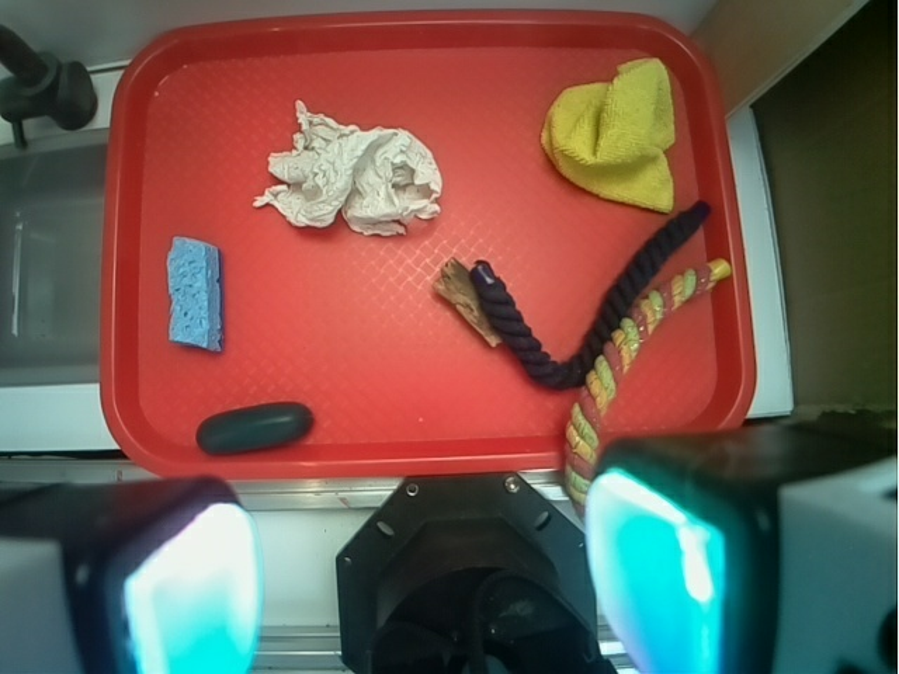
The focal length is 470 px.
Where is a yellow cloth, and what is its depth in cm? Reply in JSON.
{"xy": [614, 134], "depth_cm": 27.7}
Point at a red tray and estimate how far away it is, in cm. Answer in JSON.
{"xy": [351, 353], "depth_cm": 30.0}
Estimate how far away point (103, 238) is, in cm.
29.4
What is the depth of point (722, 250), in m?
0.292
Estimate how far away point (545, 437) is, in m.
0.296
